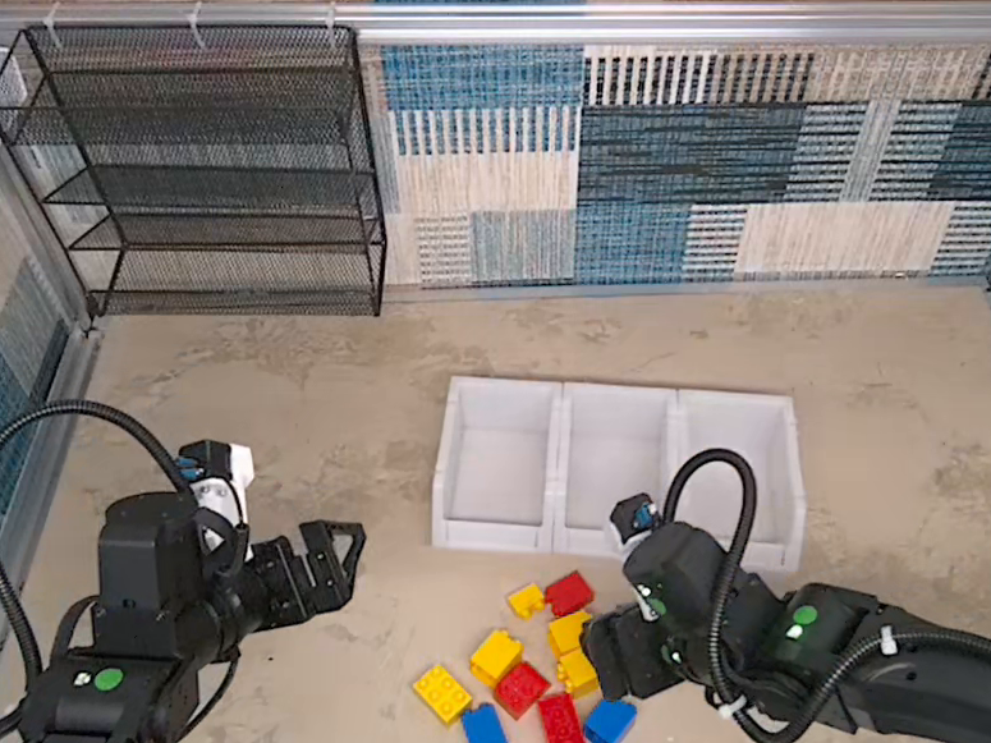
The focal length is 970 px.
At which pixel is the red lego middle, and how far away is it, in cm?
(518, 689), 89.1 cm
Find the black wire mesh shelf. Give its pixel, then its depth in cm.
(171, 170), 111.3 cm
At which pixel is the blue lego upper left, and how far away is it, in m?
(483, 727), 0.881 m
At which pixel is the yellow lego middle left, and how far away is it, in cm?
(498, 654), 90.2 cm
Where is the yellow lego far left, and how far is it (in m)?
(443, 693), 0.887 m
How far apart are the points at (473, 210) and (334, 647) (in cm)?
53.9
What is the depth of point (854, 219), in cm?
119.5
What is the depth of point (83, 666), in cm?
56.8
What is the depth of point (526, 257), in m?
1.233
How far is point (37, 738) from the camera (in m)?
0.533
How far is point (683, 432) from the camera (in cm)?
99.3
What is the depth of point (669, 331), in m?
1.193
